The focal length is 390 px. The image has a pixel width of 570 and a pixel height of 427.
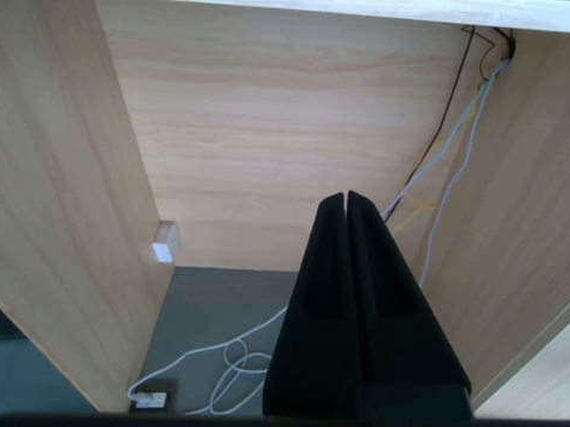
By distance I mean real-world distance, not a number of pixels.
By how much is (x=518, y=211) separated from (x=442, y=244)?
0.30 meters

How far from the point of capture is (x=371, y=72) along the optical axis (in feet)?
2.47

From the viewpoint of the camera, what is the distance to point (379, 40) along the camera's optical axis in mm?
712

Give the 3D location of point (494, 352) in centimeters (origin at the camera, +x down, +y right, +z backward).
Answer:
(23.4, 35.1, -62.8)

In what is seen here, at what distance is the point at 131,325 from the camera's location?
93.7 centimetres

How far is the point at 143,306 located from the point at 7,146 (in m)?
0.55

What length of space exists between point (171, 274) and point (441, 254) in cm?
74.4

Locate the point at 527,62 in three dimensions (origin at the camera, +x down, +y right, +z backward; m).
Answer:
(-0.247, 0.396, -0.616)

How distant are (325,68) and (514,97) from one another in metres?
0.34

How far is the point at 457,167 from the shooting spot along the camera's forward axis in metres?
0.84

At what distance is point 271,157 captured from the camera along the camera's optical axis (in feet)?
2.98

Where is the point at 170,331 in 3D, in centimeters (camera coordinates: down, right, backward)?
(31.8, -30.2, -107.9)

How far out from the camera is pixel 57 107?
2.110 ft

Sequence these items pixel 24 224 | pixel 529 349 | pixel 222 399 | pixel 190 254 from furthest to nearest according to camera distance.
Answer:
pixel 190 254, pixel 222 399, pixel 24 224, pixel 529 349

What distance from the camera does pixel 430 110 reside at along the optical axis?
2.599 ft

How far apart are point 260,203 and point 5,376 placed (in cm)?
71.7

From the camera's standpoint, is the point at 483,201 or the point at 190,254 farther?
the point at 190,254

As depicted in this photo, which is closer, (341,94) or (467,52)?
(467,52)

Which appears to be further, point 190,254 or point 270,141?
point 190,254

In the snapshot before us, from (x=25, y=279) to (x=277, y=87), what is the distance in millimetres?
533

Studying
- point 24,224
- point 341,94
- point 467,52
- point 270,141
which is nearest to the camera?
point 24,224

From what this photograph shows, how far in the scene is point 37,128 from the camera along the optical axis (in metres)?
0.60

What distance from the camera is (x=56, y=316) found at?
2.223 feet
